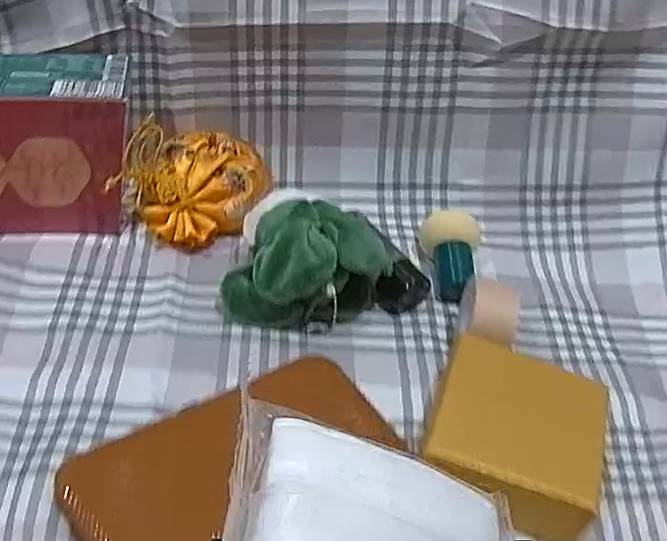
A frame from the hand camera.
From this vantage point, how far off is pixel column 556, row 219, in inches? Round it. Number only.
19
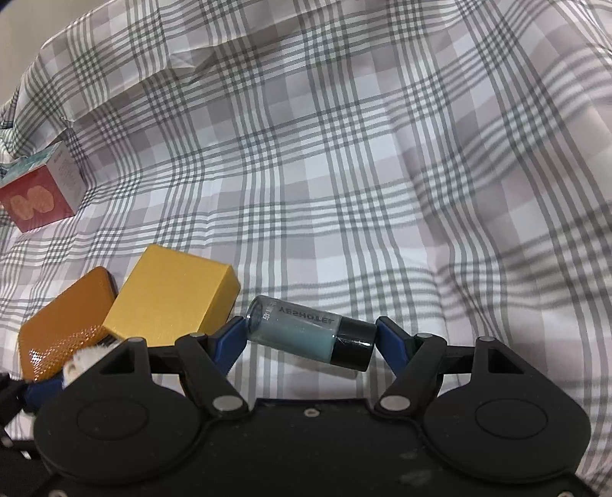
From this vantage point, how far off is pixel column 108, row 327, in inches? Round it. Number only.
7
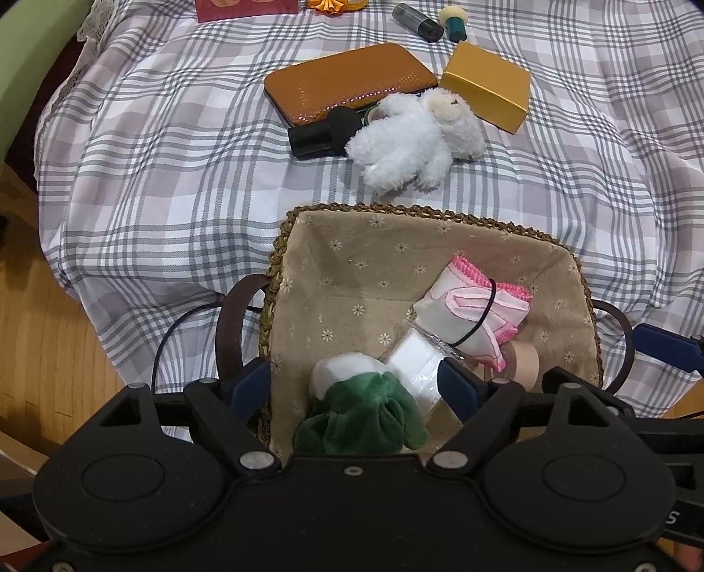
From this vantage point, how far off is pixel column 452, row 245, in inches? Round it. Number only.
9
